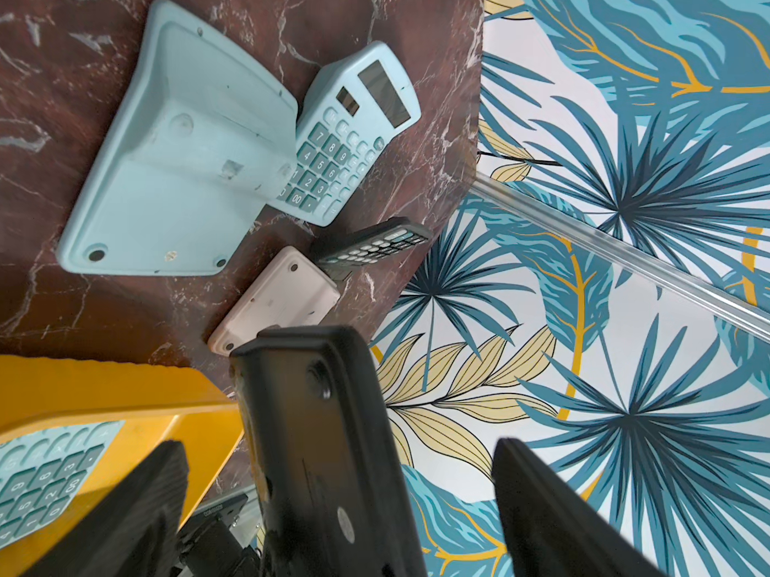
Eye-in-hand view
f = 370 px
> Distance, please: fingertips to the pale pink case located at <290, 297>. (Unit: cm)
28.9 centimetres from the fingertips.
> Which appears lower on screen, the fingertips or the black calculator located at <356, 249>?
The fingertips are lower in the image.
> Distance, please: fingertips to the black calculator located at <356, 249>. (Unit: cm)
30.3 centimetres from the fingertips.
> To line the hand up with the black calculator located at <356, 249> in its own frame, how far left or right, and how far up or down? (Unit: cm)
It's 1.9 centimetres to the right and 9.4 centimetres down in the gripper's frame.
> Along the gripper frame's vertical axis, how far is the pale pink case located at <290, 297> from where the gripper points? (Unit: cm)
The gripper's vertical error to the pale pink case located at <290, 297>, expressed in its own frame, is 12.9 centimetres down.
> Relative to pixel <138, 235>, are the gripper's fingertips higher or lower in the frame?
The gripper's fingertips are lower in the frame.
